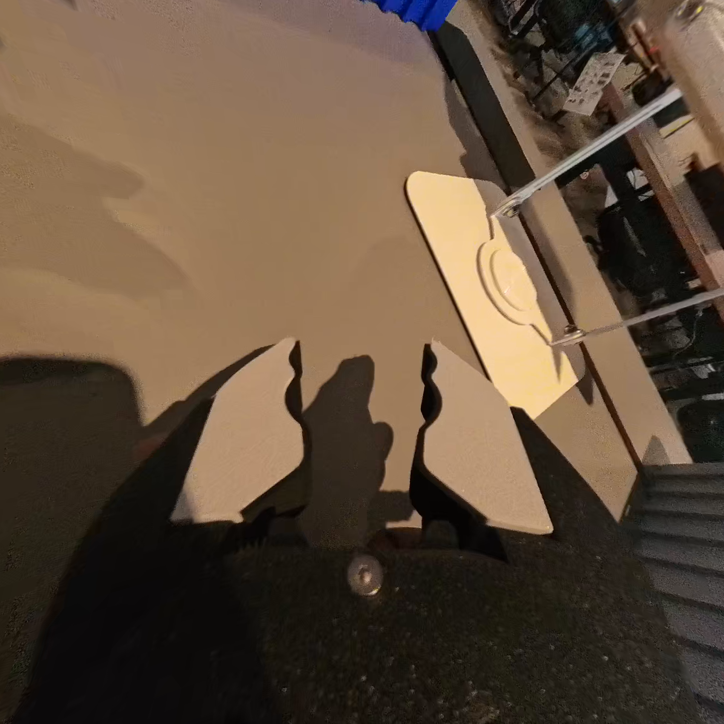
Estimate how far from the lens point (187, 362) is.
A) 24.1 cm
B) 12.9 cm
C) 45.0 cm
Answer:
B
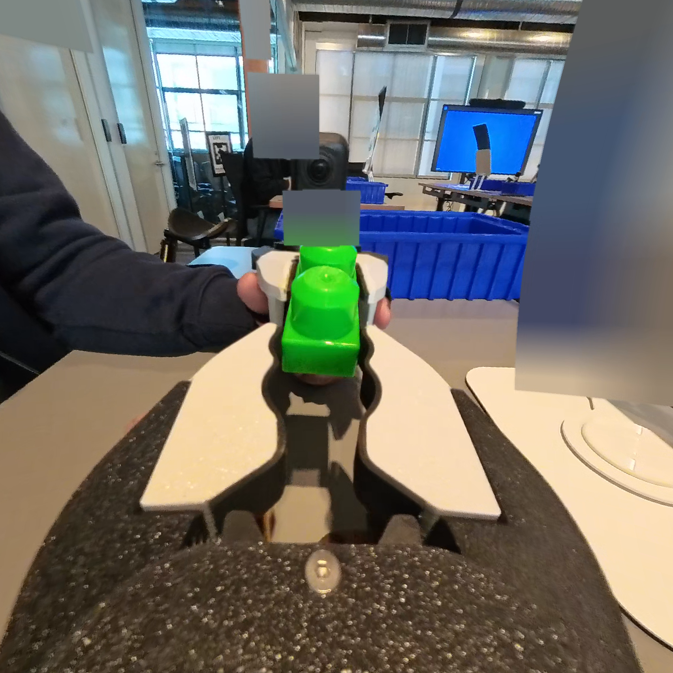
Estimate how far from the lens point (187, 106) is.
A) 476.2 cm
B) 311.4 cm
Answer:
A
